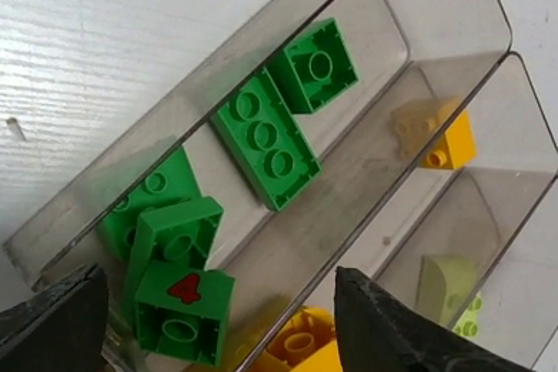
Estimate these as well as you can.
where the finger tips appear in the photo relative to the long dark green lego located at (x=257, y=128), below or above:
below
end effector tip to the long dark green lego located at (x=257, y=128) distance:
113 mm
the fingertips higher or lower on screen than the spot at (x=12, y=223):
lower
